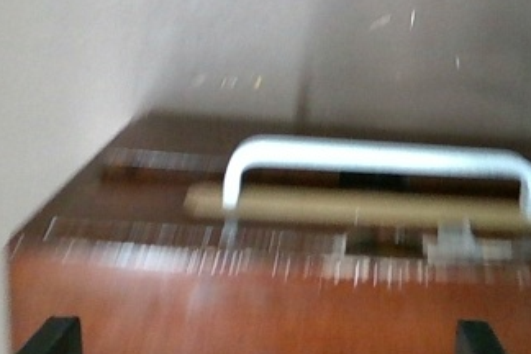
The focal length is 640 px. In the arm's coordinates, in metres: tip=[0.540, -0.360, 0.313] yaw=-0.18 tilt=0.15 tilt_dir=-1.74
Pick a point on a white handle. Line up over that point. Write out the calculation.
White handle: at (266, 149)
Spot straight below the gripper: (288, 144)
Offset right in the image ≈ -0.012 m
Offset up in the image ≈ -0.002 m
Image right, in the arm's axes = (cos(yaw), sin(yaw)) = (cos(-0.18), sin(-0.18)) = (0.984, -0.179)
Image up, in the arm's axes = (-sin(yaw), cos(yaw)) = (0.179, 0.984)
Move = offset right * image right + offset up * image up = -0.012 * (0.984, -0.179) + (-0.002) * (0.179, 0.984) = (-0.012, 0.000) m
Goal = tip + move = (0.540, -0.360) + (-0.012, 0.000) = (0.528, -0.360) m
Distance to move = sqrt((-0.012)^2 + 0.000^2) = 0.012 m
Lined up before moving (within 0.02 m)? 0.012 < 0.02, so yes
